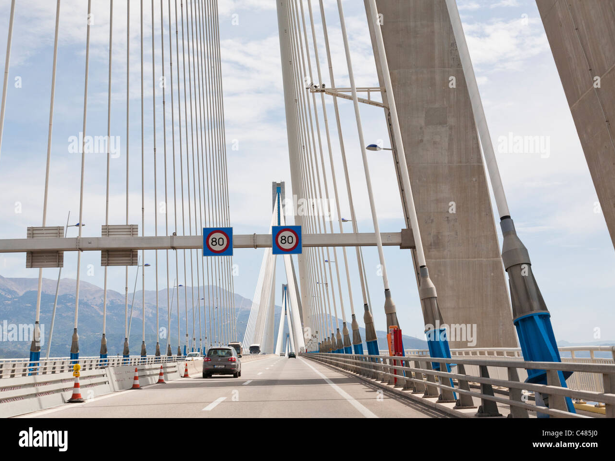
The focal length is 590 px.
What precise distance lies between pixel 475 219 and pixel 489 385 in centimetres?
1739

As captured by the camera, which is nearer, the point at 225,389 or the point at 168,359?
the point at 225,389

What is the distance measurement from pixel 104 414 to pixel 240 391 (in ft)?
21.4

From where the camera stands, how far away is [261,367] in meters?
42.7

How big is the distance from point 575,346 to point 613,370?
8.45 metres

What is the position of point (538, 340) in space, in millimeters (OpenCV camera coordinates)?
(2905, 1389, 7406)

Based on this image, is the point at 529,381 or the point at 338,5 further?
the point at 338,5

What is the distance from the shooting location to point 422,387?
45.5 ft

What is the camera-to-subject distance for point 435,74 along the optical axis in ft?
83.0

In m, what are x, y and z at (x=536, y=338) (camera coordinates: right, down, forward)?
(2.89, 1.36, 7.43)

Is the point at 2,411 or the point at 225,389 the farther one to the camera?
the point at 225,389

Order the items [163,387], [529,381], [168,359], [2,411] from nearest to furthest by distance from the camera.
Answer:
1. [529,381]
2. [2,411]
3. [163,387]
4. [168,359]

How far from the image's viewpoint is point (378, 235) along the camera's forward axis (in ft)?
69.8

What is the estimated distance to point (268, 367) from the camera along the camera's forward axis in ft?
139

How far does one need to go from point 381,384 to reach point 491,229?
10344 millimetres

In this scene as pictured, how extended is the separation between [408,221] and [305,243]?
4761mm

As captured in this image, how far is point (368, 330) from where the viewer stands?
73.3 feet

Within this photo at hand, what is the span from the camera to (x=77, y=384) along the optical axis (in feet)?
45.4

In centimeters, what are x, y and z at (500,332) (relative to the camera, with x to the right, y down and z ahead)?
(792, 418, 2407)

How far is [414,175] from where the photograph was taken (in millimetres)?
24932

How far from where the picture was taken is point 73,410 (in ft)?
37.6

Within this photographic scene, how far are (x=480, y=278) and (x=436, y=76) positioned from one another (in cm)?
882
